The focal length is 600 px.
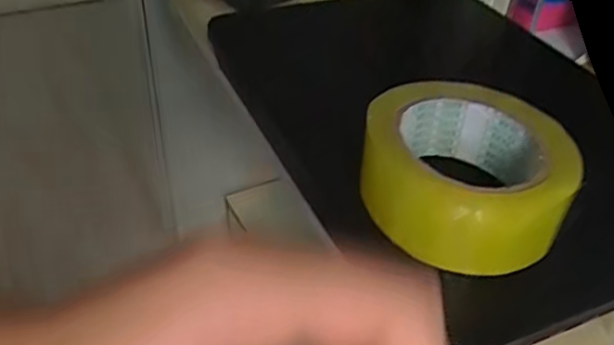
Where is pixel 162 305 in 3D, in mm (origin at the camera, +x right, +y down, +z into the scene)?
(-31, 29, 130)

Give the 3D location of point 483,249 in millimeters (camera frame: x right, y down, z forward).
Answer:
(87, 38, 294)

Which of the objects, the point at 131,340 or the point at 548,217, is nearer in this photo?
the point at 131,340

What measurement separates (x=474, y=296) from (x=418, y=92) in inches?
4.71

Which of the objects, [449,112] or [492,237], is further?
[449,112]

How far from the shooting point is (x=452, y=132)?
1.165 ft

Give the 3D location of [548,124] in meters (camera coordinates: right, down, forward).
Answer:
(0.126, -0.025, 0.312)

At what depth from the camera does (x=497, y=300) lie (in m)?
0.298

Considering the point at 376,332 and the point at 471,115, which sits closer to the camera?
the point at 376,332

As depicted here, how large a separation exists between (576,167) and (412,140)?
0.094 metres

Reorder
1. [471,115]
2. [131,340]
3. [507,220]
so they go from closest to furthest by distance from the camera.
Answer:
[131,340] < [507,220] < [471,115]

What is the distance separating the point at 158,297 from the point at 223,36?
15.02 inches

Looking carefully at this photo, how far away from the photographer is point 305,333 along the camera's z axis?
5.20 inches

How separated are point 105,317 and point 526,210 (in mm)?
213

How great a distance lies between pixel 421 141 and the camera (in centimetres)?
35.8

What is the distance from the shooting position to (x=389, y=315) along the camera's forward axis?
0.134 m

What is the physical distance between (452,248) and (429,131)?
82 millimetres

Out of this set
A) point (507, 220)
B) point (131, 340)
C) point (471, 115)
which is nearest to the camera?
point (131, 340)

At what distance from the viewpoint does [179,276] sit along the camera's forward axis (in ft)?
0.433

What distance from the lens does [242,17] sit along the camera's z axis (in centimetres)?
51.3

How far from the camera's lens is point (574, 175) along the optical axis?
29.0 centimetres

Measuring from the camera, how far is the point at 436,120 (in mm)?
350

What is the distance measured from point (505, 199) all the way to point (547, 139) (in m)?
0.049
